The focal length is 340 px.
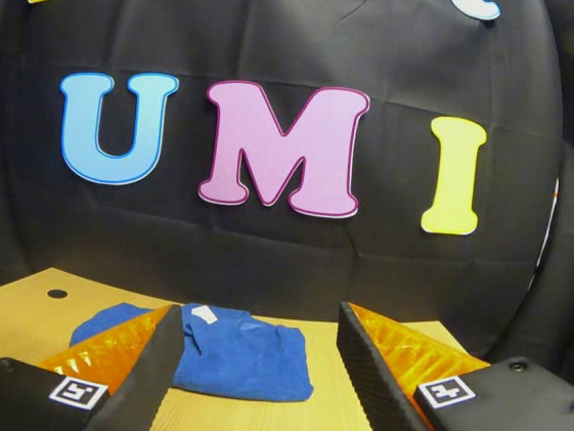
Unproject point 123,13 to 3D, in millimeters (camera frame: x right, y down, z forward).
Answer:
(-434, -603, 630)

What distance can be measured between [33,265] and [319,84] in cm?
108.4

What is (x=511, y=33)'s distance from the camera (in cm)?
65.9

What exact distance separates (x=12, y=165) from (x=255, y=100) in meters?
0.772

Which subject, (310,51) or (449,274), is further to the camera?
(449,274)

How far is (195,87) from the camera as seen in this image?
2.298 feet

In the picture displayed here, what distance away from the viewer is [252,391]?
518 millimetres

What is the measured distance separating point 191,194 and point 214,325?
1.212 ft

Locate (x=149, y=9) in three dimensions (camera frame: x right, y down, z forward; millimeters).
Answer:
(-357, -611, 642)

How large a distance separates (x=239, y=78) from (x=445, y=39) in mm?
573

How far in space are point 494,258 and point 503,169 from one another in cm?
27.7

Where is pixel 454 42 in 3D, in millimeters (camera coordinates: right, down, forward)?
(476, -501, 677)

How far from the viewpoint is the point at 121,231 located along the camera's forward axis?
30.91 inches

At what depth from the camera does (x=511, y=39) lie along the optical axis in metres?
0.664

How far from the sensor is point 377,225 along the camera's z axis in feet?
2.491

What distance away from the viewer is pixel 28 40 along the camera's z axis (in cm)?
60.6

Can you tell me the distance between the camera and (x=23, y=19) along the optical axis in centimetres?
57.4

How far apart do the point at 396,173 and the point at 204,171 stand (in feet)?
1.492

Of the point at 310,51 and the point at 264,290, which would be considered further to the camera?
the point at 264,290

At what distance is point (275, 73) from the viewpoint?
69.3 centimetres
